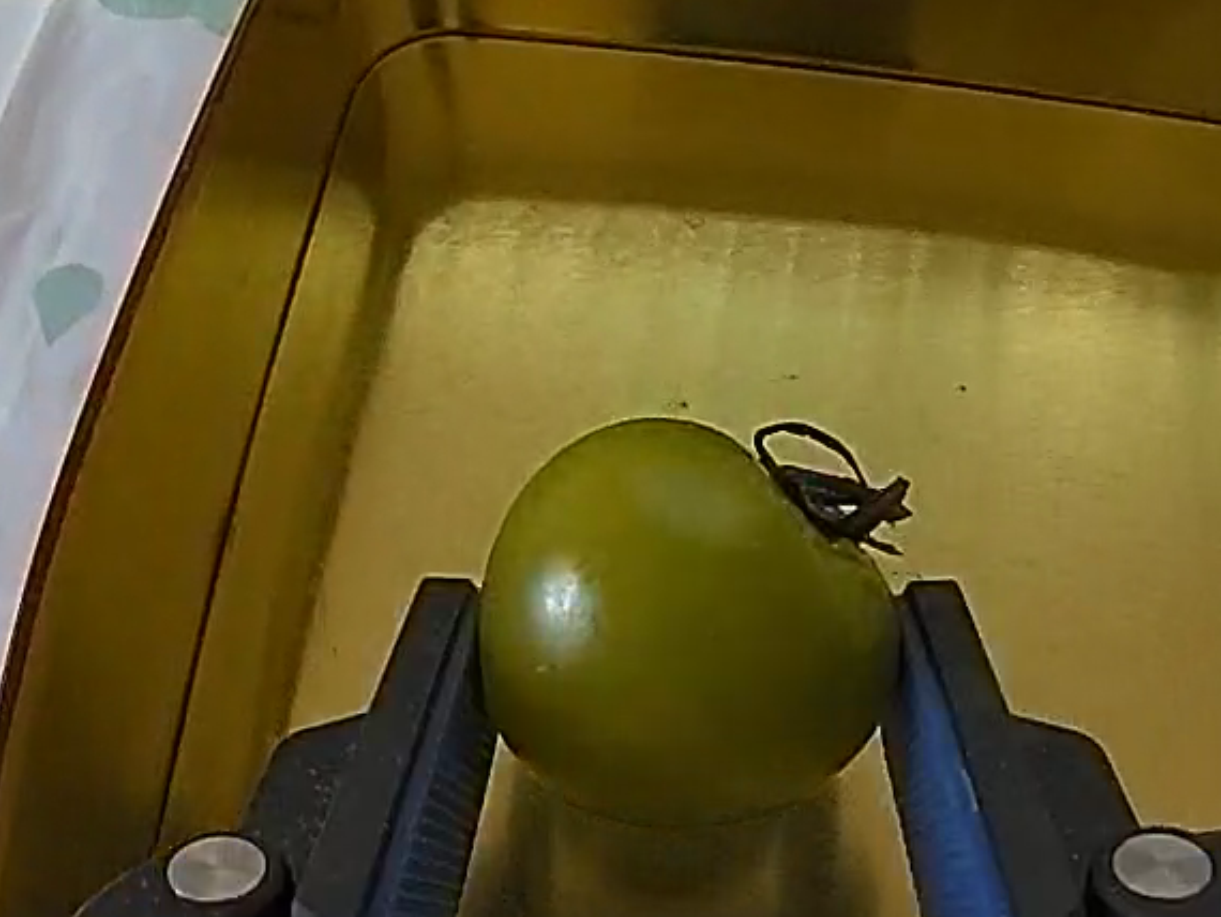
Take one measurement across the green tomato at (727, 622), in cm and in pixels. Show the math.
Real span ~ 3.6 cm
Edges: (483, 610), (900, 632)
Span in the image = sqrt((900 - 483)**2 + (632 - 610)**2) = 418 px
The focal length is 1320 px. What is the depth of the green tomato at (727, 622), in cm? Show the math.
Depth = focal length * real span / span in the image = 1320 * 3.6 / 418 = 11.4 cm
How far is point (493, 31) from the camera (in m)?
0.207
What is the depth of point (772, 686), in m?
0.107
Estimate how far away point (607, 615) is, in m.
0.107
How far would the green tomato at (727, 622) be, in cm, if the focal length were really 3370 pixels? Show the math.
Depth = focal length * real span / span in the image = 3370 * 3.6 / 418 = 29.0 cm
